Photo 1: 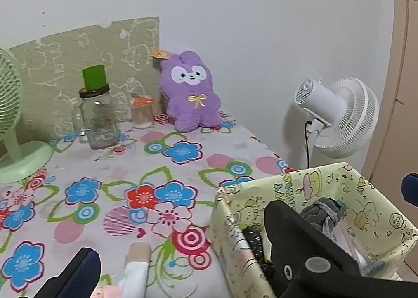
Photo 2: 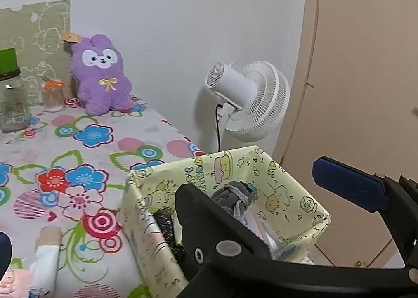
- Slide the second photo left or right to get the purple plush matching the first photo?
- right
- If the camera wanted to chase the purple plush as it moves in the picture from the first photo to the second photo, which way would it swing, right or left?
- left
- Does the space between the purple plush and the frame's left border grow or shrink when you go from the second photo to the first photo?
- grow
